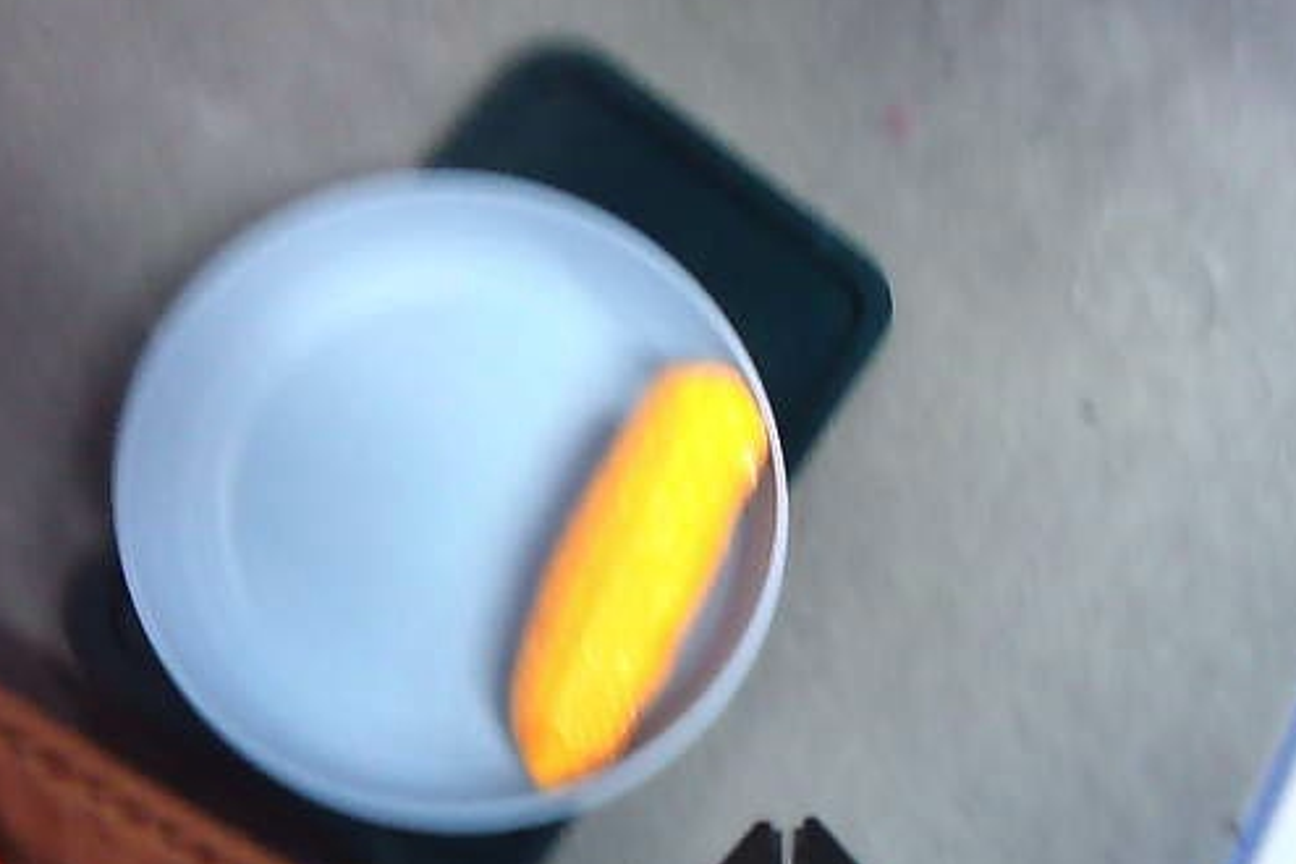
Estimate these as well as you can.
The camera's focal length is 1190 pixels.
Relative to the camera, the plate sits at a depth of 391 mm.
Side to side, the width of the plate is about 203 mm.
